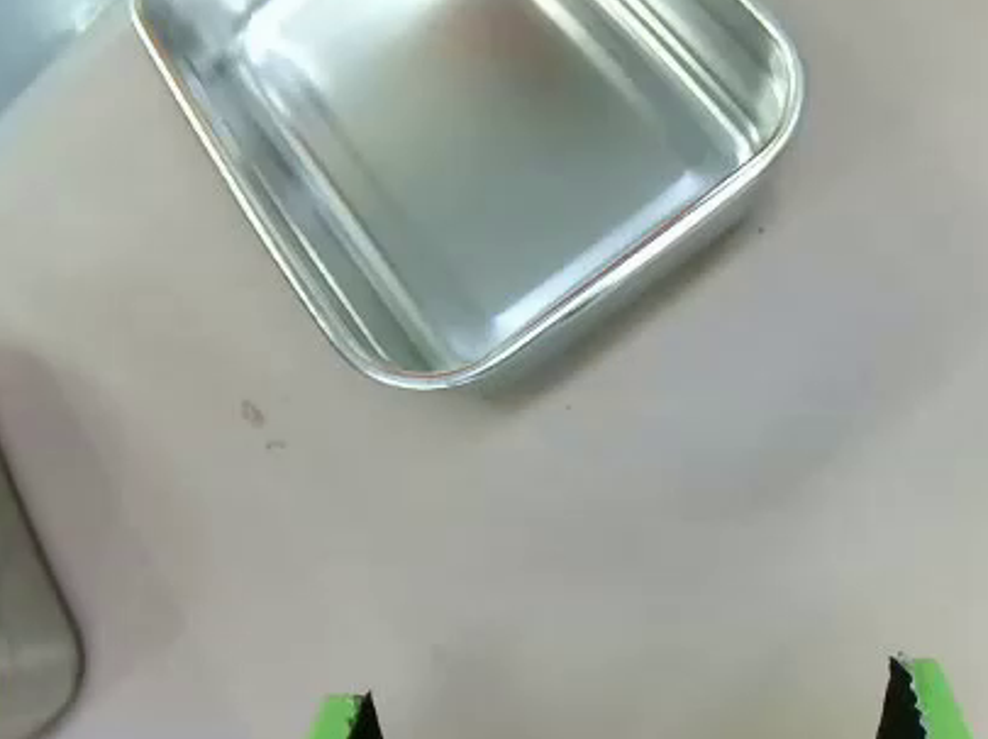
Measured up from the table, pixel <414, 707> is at 0.000 meters.
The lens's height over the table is 0.237 meters.
